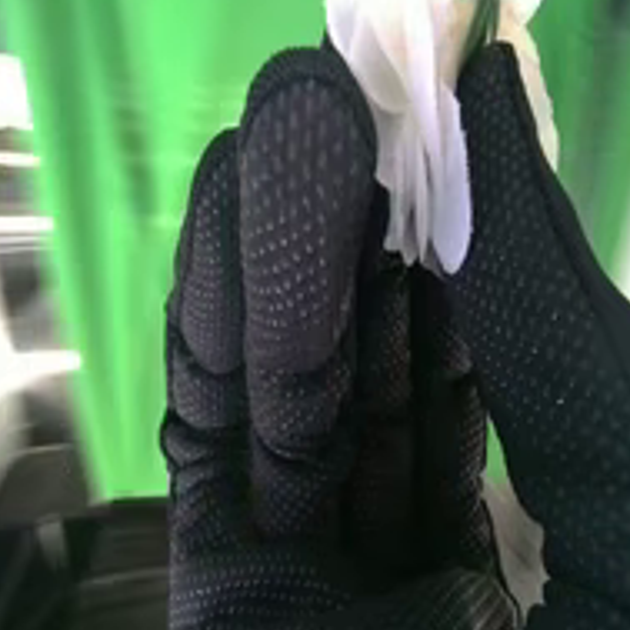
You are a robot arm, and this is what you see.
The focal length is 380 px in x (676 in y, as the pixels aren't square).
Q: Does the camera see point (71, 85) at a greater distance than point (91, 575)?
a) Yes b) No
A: b)
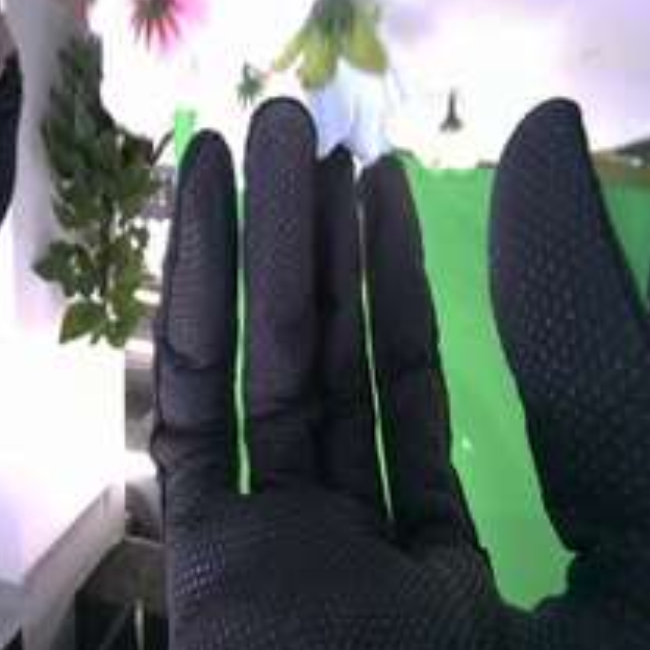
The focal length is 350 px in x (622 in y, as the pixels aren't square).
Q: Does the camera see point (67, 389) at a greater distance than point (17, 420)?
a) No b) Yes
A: b)
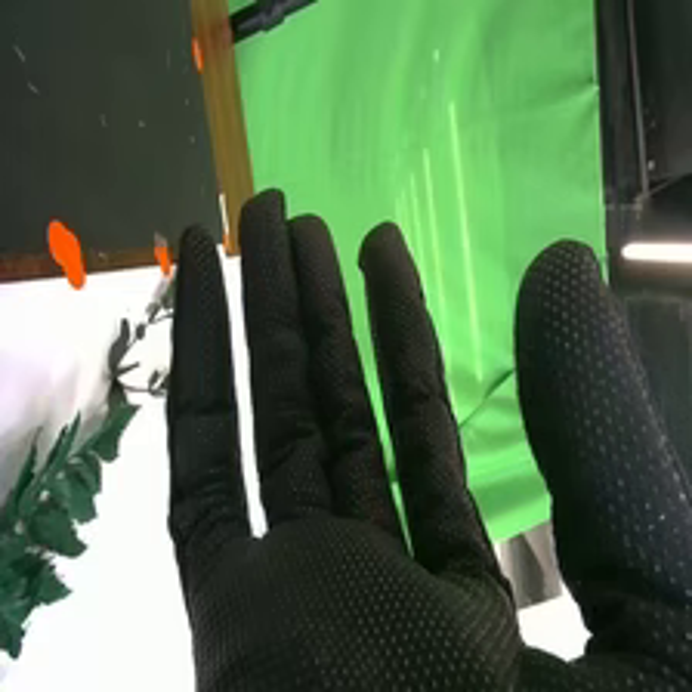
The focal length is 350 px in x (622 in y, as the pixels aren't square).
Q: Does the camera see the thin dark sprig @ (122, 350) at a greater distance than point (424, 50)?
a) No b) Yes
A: a)
